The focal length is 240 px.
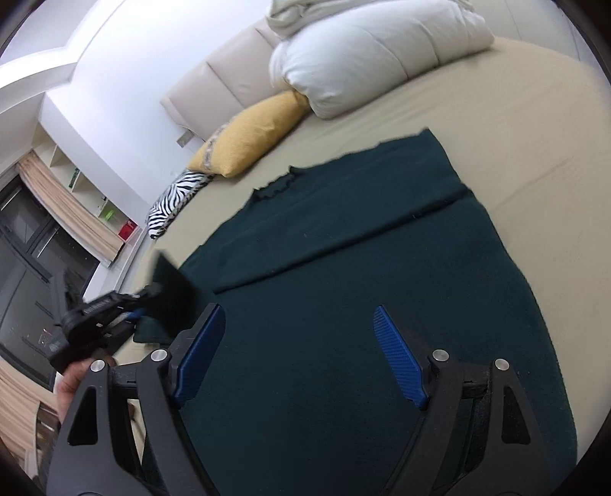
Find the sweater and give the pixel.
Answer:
[363,286]

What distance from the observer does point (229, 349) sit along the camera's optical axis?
0.805ft

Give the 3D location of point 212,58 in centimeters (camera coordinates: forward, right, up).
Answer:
(132.6, -68.5, 149.4)

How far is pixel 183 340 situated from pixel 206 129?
6.857 ft

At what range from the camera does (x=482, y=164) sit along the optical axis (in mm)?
197

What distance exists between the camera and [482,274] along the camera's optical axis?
5.56 inches

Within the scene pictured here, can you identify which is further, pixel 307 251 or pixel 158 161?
pixel 158 161

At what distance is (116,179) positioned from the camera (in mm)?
1700

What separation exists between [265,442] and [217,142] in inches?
29.44

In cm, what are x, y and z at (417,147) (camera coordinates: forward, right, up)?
(26.4, 15.6, 13.2)

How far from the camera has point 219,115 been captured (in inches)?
64.65

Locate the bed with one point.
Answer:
[535,114]

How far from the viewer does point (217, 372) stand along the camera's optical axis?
23.2 centimetres

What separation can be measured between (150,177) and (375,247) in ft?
8.271

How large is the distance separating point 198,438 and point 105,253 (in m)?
2.833

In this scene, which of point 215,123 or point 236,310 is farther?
point 215,123

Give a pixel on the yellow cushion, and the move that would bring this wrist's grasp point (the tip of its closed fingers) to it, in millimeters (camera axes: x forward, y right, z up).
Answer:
(251,137), offset (472, -132, 341)

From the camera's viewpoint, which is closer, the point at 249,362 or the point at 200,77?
the point at 249,362

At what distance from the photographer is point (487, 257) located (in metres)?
0.145

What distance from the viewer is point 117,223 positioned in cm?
216.9
